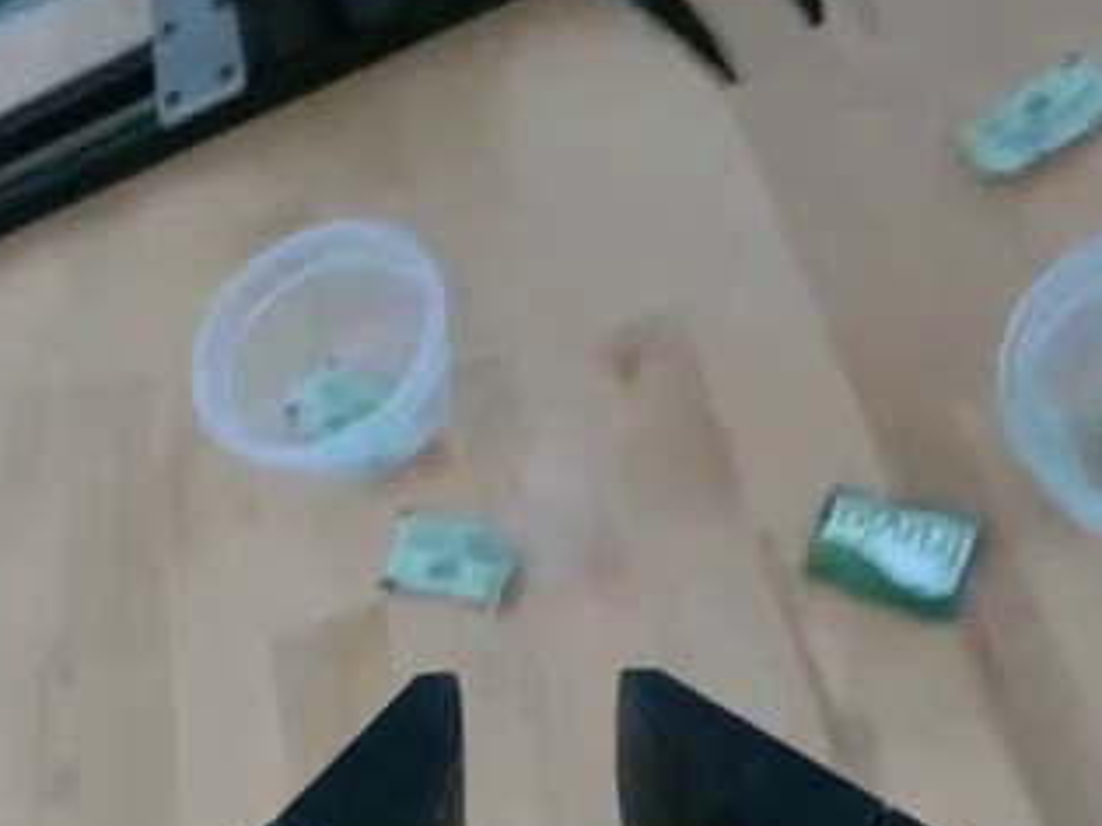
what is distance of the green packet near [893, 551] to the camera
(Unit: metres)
The green packet near [893, 551] sits about 0.364m away.

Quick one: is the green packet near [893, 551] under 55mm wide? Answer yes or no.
yes

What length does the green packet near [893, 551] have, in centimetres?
Probably 4.9cm.

